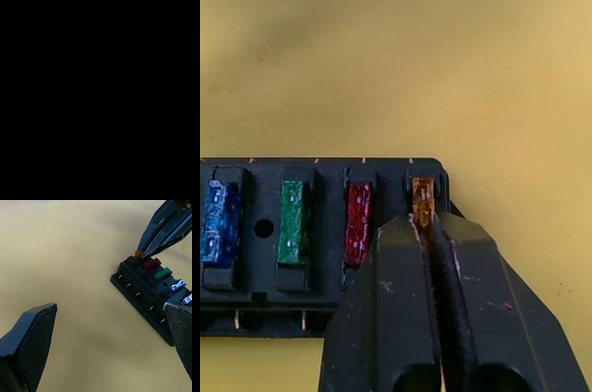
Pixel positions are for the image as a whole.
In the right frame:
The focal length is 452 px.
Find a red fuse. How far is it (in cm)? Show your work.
Pixel: (357, 223)
Edges: (356, 267), (361, 182)
Size in the image = √((361 - 356)² + (267 - 182)²) = 85 px
Actual size ≈ 2.3 cm
Depth = focal length × actual size / size in the image = 452 × 2.3 / 85 = 12.2 cm
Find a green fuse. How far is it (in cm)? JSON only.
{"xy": [292, 221], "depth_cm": 11.8}
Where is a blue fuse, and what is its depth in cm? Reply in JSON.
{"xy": [222, 221], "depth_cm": 11.8}
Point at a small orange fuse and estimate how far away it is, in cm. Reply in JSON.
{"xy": [422, 199], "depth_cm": 11.1}
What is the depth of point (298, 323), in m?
0.128
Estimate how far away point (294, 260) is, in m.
0.114
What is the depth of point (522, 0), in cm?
16.3
